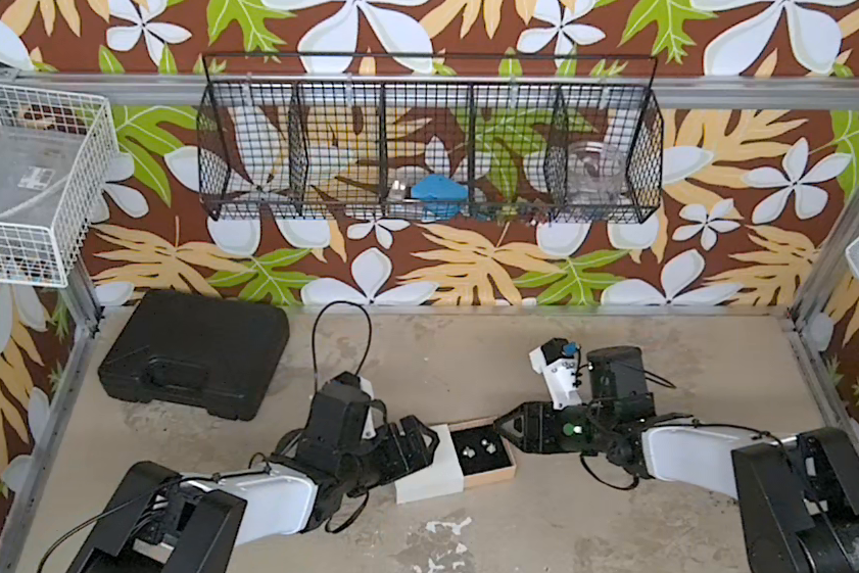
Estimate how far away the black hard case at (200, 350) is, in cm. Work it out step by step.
Real size: about 24.9 cm
Edge pixels: (119, 335), (282, 365)
Size in the image = sqrt((282 - 119)^2 + (365 - 335)^2) = 166 px
Focal length: about 750 px
Distance = focal length * real size / size in the image = 750 * 24.9 / 166 = 112.5 cm
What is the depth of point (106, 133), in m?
0.939
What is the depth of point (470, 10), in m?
0.887
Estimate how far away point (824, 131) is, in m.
1.008
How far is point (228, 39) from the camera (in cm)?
90.9
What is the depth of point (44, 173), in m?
0.876
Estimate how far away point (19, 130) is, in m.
0.952
